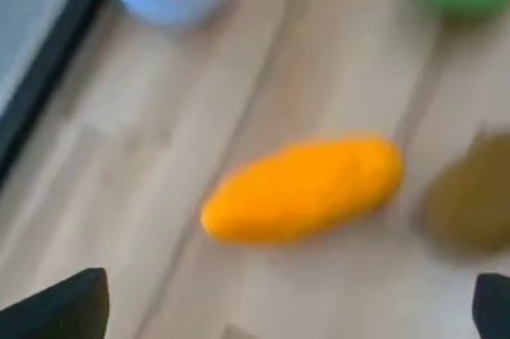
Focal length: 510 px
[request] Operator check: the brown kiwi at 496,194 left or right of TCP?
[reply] I'm going with right.
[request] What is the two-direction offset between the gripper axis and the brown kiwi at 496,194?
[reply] Go 11.4 cm to the right and 2.7 cm down.
